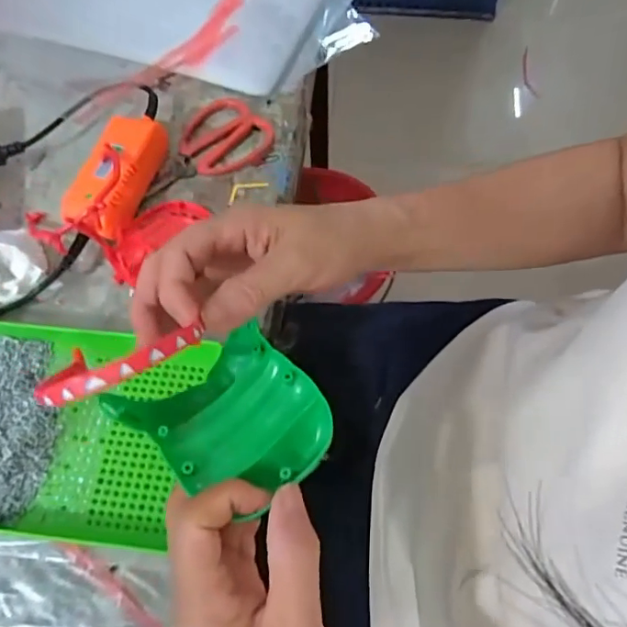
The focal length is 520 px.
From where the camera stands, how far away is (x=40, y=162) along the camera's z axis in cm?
52.4

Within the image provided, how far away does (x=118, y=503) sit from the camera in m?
0.371

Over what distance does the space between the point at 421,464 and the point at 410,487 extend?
0.78 inches

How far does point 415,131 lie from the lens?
5.957 feet

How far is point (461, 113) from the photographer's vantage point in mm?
1792

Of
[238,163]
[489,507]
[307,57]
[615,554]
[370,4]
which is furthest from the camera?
[370,4]

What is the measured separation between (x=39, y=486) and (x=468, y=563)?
299mm

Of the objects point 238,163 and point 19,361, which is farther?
point 238,163

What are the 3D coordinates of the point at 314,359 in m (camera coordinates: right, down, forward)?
(0.000, 0.041, 0.466)

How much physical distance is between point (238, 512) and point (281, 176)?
0.344 meters

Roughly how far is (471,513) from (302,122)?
401 mm

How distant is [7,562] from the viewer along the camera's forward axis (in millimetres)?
367

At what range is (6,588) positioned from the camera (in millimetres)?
359

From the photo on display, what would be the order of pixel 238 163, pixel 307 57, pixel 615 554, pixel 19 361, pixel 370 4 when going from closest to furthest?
pixel 615 554
pixel 19 361
pixel 238 163
pixel 307 57
pixel 370 4

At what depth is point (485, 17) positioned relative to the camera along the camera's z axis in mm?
1564

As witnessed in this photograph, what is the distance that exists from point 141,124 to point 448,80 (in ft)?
4.886

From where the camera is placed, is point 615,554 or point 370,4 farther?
point 370,4

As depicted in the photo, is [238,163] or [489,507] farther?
[238,163]

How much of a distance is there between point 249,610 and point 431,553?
0.173 m

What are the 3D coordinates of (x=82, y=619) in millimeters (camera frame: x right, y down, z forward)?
(-155, 204, 351)

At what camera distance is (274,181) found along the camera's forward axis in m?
0.498

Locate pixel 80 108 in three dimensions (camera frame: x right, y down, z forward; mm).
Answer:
(-232, -203, 515)

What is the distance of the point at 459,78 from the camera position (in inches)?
67.75
